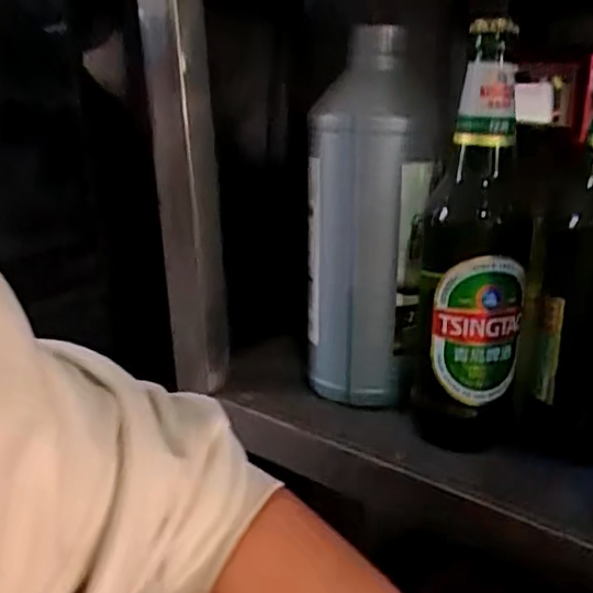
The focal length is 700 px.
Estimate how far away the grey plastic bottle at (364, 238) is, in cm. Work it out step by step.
Endpoints: (371, 26), (371, 406)
Actual size ≈ 25.9 cm
Size in the image = 406 - 26 = 380 px
Distance = focal length * actual size / size in the image = 700 * 25.9 / 380 = 47.7 cm
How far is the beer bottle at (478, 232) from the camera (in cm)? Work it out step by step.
Endpoints: (492, 16), (462, 451)
Actual size ≈ 26.9 cm
Size in the image = sqrt((492 - 462)^2 + (451 - 16)^2) = 436 px
Distance = focal length * actual size / size in the image = 700 * 26.9 / 436 = 43.2 cm
